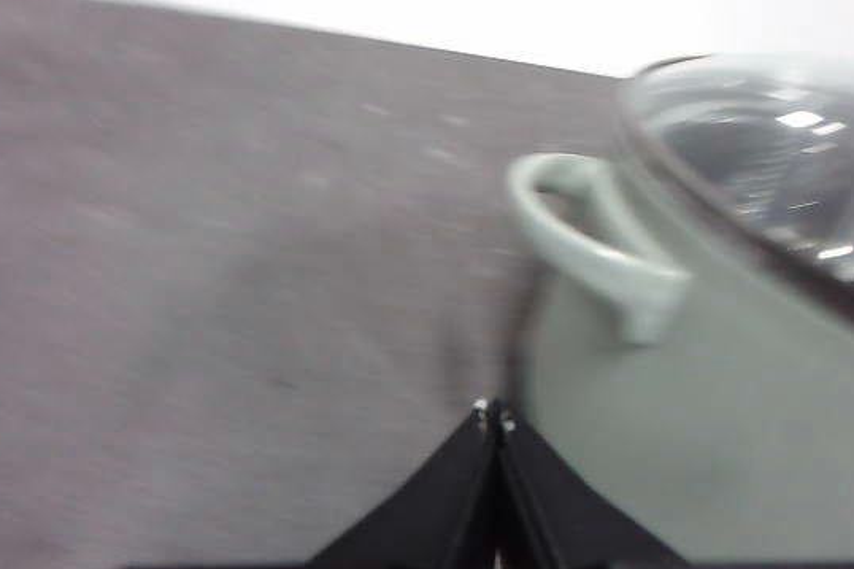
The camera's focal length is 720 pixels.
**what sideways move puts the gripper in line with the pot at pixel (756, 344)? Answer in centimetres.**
Right 6.2 centimetres.

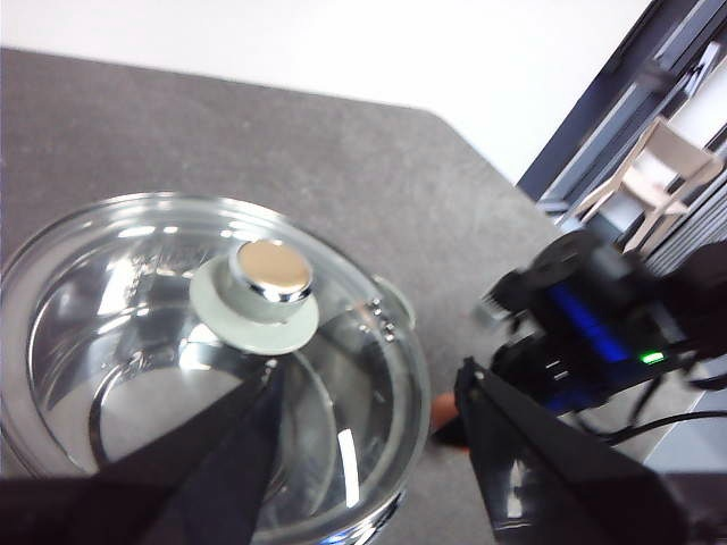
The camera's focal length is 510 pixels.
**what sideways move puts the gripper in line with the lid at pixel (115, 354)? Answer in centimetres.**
Left 16.6 centimetres.

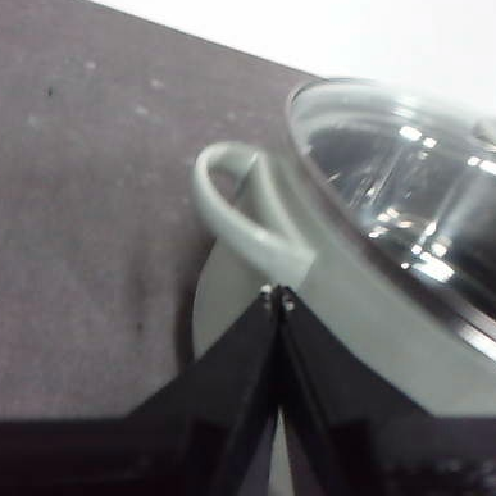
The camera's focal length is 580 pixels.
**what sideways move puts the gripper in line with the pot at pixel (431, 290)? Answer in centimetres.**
Right 4.7 centimetres.

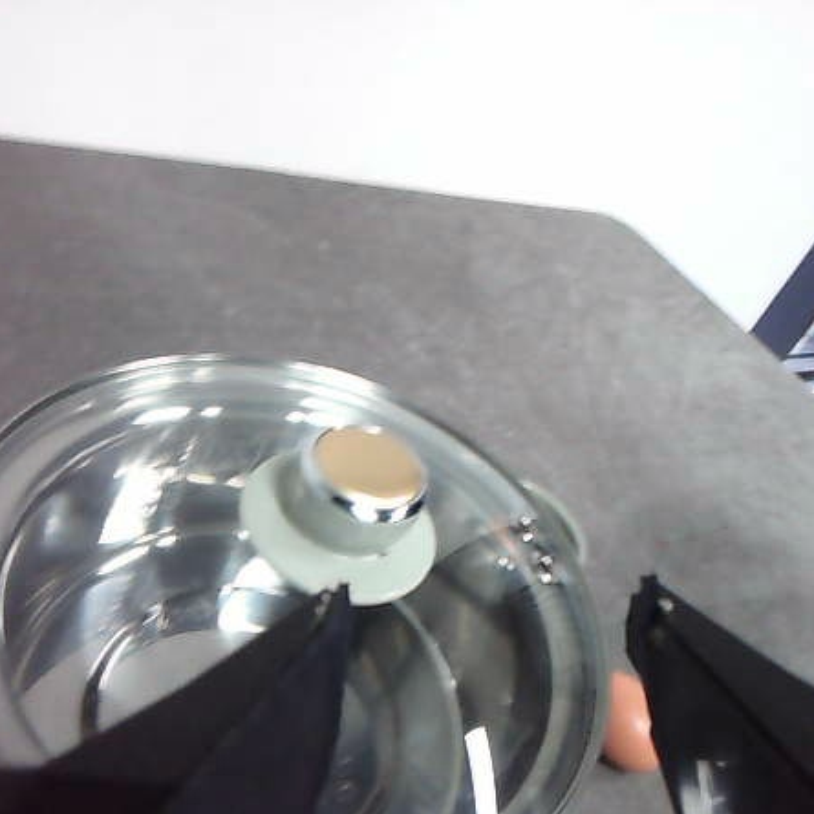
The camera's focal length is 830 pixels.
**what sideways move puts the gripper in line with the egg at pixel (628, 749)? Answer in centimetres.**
Right 1.6 centimetres.

